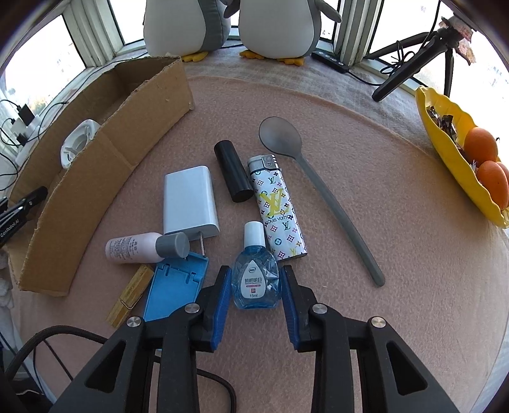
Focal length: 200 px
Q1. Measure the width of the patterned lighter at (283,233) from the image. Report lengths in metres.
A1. About 0.022 m.

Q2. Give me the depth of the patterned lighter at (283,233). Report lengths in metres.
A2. Close to 0.126 m.

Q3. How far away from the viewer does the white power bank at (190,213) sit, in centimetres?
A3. The depth is 11.9 cm.

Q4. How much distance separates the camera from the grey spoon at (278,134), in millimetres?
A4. It's about 160 mm away.

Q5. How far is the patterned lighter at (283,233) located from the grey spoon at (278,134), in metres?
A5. Around 0.091 m, point to point.

